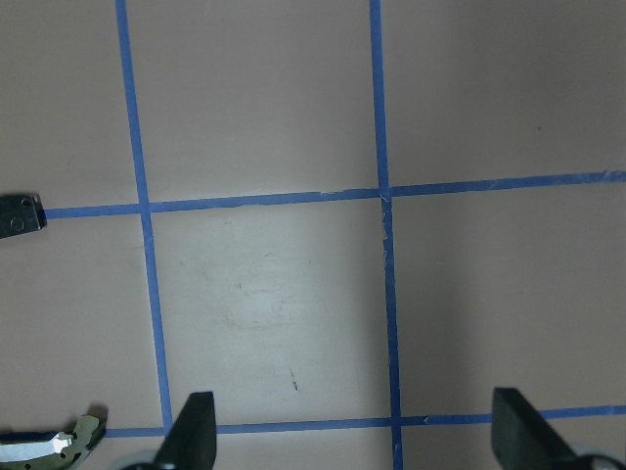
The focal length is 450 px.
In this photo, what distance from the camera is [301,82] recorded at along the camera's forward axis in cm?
43.4

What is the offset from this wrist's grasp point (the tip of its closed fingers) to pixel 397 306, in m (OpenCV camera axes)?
(0.071, 0.014, 0.300)

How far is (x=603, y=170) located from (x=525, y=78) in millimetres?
116

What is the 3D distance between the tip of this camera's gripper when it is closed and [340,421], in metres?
0.346

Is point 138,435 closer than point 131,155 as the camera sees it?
No

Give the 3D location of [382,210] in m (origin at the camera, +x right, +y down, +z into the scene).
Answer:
(0.066, -0.026, 0.447)

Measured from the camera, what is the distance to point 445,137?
436mm

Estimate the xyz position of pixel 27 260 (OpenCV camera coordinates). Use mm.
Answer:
(-296, 25, 466)

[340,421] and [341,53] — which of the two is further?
[340,421]

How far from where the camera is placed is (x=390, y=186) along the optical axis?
444 mm

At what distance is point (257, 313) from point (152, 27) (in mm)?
296

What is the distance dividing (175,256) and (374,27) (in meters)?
0.294

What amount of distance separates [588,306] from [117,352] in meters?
0.483

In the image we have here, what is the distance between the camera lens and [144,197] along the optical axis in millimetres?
454

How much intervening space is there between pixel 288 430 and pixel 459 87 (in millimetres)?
387

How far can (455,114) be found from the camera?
0.433m

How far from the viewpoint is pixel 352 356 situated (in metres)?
0.468

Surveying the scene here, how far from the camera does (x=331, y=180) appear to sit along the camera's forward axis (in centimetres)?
44.5

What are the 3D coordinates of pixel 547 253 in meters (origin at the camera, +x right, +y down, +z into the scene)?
(0.228, 0.016, 0.447)

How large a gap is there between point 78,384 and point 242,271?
0.216m

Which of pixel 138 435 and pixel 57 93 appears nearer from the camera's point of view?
pixel 57 93

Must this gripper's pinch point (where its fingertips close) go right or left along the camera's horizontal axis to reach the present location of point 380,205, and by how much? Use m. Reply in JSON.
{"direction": "right", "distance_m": 0.052}

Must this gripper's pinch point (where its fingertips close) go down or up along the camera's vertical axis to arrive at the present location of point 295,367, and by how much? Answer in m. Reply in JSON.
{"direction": "down", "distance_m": 0.079}

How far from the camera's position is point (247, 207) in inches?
17.77

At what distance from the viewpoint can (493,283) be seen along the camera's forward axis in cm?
45.3
